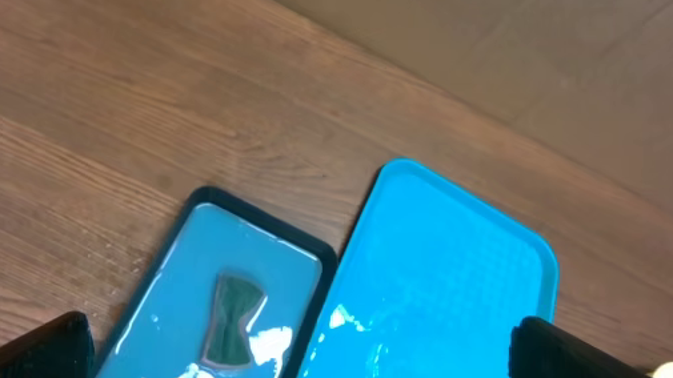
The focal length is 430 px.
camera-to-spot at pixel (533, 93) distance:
27.7 in
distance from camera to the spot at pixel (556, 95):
27.3 in
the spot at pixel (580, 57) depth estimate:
24.8 in
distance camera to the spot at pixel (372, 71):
27.6 in
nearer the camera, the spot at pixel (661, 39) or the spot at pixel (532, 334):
the spot at pixel (532, 334)
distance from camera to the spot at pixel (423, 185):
25.2 in
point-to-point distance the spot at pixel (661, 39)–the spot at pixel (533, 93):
6.6 in
